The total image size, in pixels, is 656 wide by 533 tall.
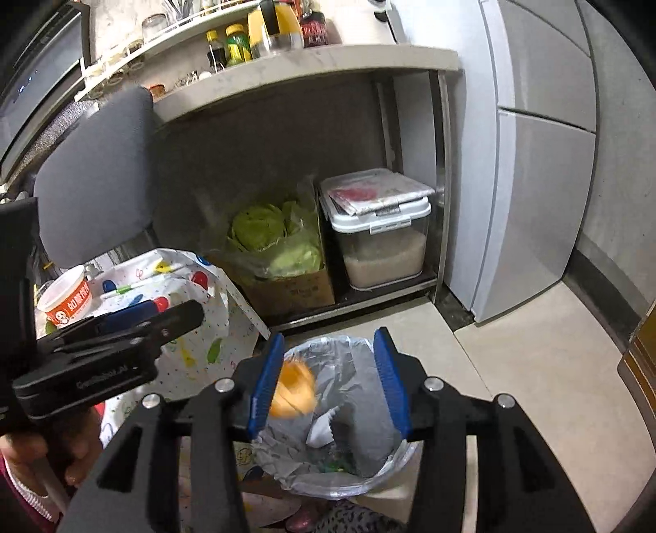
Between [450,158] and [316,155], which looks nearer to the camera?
[450,158]

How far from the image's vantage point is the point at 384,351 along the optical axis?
0.110 metres

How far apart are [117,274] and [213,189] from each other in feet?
1.704

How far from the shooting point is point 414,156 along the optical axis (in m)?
0.714

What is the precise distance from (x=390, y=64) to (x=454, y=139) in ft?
0.865

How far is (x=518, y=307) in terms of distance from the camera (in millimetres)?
663

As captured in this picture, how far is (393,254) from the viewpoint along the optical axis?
65.1 cm

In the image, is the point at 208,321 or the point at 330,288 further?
the point at 330,288

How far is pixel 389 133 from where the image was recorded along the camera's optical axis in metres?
0.769

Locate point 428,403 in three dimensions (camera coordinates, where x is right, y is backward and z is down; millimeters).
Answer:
(34, -74, 43)

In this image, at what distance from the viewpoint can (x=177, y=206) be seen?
2.607ft

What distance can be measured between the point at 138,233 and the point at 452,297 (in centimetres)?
86.6

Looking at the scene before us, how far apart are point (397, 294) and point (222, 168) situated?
2.297ft

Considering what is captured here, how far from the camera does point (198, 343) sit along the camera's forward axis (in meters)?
0.315

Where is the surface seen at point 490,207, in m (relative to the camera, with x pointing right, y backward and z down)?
(0.372, -0.475, -0.157)

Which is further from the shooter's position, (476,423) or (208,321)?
(208,321)

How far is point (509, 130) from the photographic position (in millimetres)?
325

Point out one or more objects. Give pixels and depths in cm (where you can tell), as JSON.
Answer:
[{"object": "orange peel", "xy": [291, 388], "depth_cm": 24.4}, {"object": "white fridge", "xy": [537, 164]}, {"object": "grey cloth", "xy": [102, 178]}, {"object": "clear plastic bag", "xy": [304, 463]}, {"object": "stone counter", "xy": [312, 62], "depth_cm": 31.7}, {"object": "white scrap", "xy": [322, 431], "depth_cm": 45.5}]
